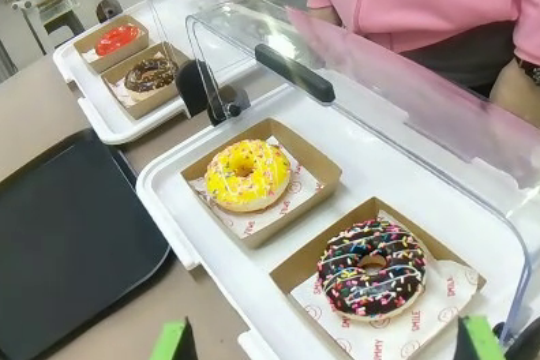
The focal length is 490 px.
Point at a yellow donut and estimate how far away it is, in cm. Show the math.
Location: (248, 173)
Endpoints: (206, 176), (289, 176)
Span in the image = 289 - 206 = 83 px
Real span ≈ 9.3 cm
Distance from the camera = focal length * real span / span in the image = 490 * 9.3 / 83 = 54.9 cm
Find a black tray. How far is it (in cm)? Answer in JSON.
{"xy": [64, 242], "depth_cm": 55.6}
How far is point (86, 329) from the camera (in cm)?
45.8
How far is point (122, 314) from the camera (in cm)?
46.5
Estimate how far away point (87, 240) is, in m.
0.551
